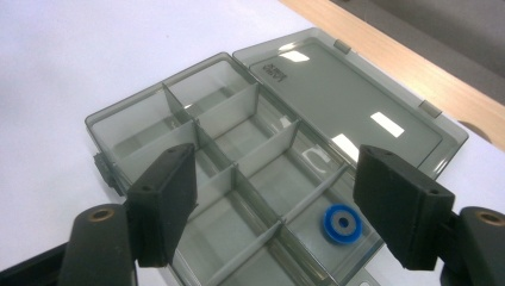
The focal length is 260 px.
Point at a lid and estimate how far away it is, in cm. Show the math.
Location: (355, 104)
Opposite edges: (263, 44), (441, 168)
Span in the image = sqrt((441 - 263)^2 + (168 - 44)^2) = 217 px
Real span ≈ 20.0 cm
Distance = focal length * real span / span in the image = 260 * 20.0 / 217 = 24.0 cm
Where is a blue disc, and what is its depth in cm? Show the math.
Location: (342, 225)
Opposite edges: (323, 224), (361, 224)
Span in the image = 361 - 323 = 38 px
Real span ≈ 2.9 cm
Distance = focal length * real span / span in the image = 260 * 2.9 / 38 = 19.8 cm
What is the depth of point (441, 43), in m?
1.369
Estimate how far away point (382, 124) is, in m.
0.249
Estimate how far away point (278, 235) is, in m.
0.178
